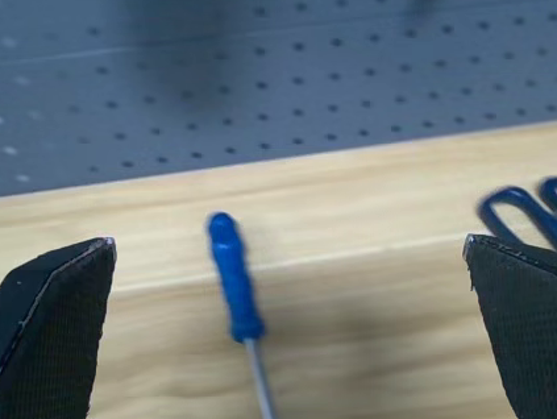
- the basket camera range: not in frame
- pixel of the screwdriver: x=242, y=299
